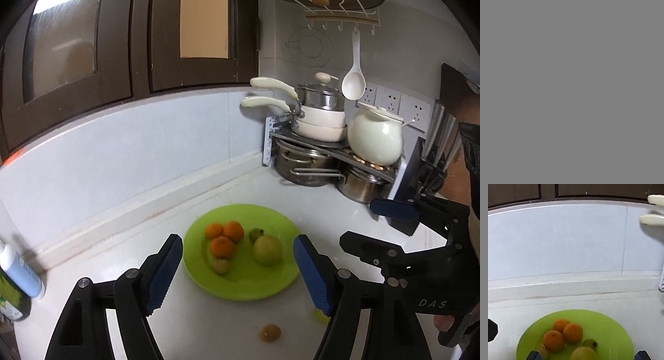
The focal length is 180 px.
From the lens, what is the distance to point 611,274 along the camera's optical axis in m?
0.50

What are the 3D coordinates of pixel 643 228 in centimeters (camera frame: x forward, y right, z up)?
(44.3, 17.8, 12.5)

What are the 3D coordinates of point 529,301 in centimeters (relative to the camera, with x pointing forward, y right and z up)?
(47.7, -13.2, -8.0)

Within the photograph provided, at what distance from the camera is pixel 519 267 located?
465 millimetres

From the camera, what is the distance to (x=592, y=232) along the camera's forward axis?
44.3 cm

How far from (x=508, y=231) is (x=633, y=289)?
1.264ft

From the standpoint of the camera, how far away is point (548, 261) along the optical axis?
468 mm

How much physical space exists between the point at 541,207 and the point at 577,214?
9.0 cm

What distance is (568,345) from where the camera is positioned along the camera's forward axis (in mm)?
326

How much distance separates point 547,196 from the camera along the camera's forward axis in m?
0.46

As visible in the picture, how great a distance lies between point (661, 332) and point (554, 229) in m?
0.35

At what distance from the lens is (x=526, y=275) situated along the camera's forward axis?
47.8 cm

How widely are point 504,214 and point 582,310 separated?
30.7 cm

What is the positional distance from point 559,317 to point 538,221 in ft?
0.78

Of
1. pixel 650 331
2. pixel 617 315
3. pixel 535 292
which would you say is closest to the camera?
pixel 650 331

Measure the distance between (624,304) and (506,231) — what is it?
1.194 ft

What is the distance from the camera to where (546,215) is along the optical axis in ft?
1.36

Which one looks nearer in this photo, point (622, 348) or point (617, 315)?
point (622, 348)

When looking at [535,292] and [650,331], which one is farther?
[535,292]

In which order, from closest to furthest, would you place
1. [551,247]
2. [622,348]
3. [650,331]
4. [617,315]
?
[622,348] → [650,331] → [617,315] → [551,247]

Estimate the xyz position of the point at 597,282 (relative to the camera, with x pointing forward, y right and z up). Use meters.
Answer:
(0.488, 0.061, -0.030)

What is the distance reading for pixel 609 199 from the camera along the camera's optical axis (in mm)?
465

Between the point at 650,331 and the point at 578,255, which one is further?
the point at 578,255
